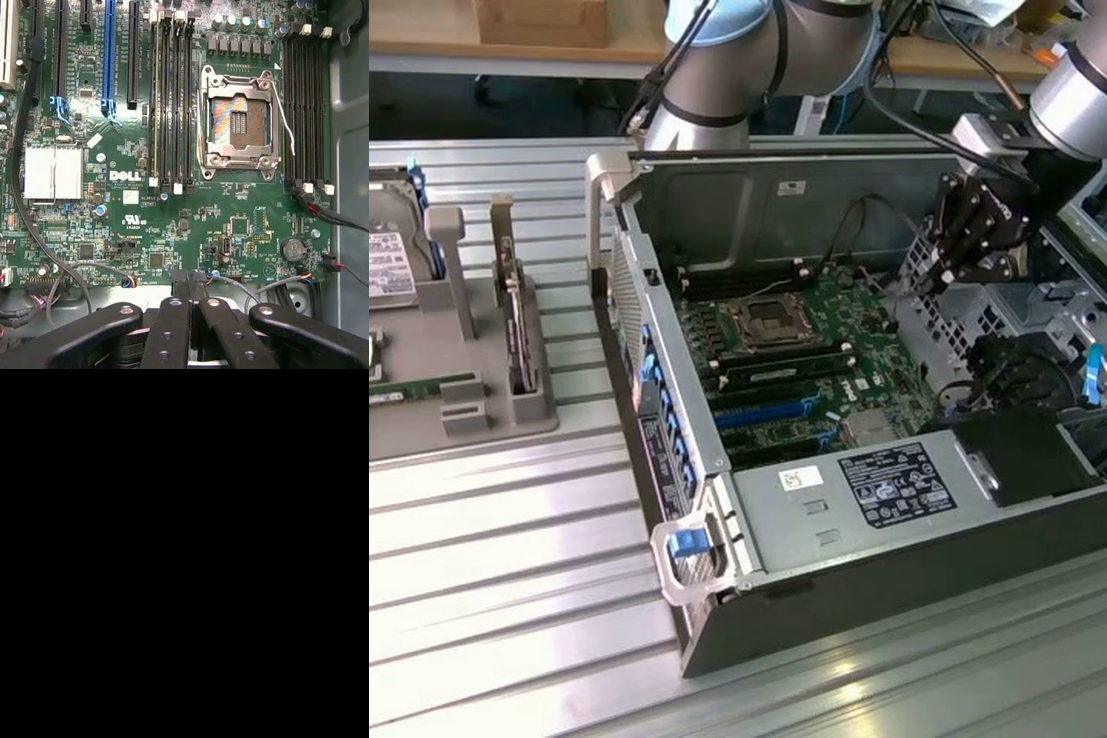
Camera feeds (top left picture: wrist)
The green motherboard seen at (155,223) and point (301,238) are 135 millimeters apart.
The actual distance between point (169,63) and point (360,116) is close to 169 millimeters.
When point (287,87) and point (132,312) are compared by distance to the camera, the closer is point (132,312).
